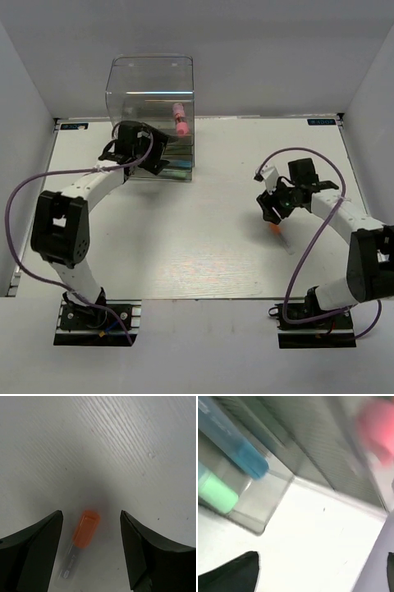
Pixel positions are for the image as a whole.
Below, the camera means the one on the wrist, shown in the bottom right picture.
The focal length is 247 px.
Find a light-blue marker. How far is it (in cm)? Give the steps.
Pixel: (210, 427)
Edges: (203, 432), (222, 411)
Size in pixels = sqrt((222 - 203)**2 + (432 - 411)**2) = 28 px
Actual size ~ 2.3 cm
Distance from the camera = focal length * actual size / size in pixels = 247 * 2.3 / 28 = 20.3 cm
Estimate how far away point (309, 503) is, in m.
0.39
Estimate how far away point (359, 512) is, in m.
0.57
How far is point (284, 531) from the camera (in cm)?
36.6
